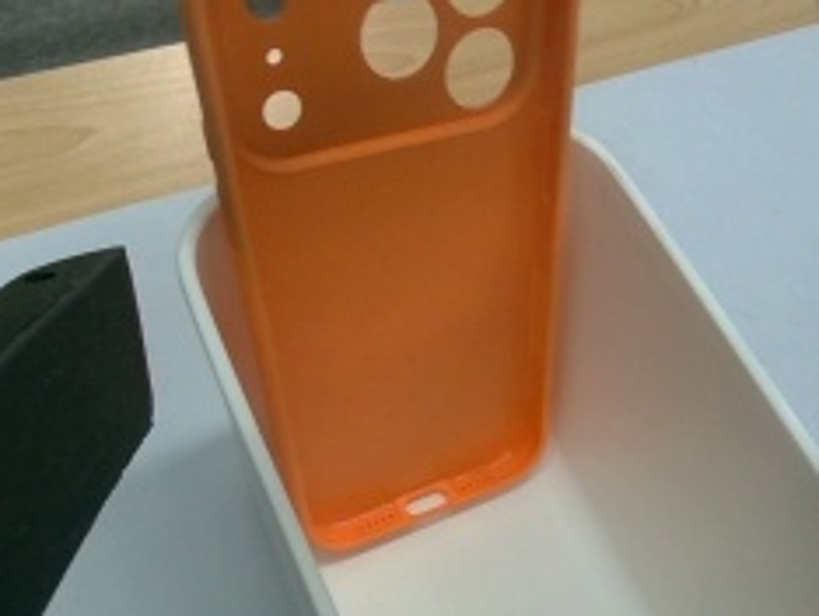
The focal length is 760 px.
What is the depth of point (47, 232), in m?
0.248
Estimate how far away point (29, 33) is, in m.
1.110
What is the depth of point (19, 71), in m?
1.071
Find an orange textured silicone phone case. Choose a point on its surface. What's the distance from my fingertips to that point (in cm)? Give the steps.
Where the fingertips would meet: at (474, 317), depth ≈ 10.8 cm
Orange textured silicone phone case: at (383, 239), depth ≈ 16.7 cm
Ahead = object depth - fingertip depth = 16.7 - 10.8 = 5.9 cm
Right of the fingertips ≈ -1.7 cm
Down from the fingertips ≈ -2.0 cm
Total distance = √(ahead² + right² + down²) = √(5.9² + (-1.7)² + (-2.0)²) = 6.5 cm
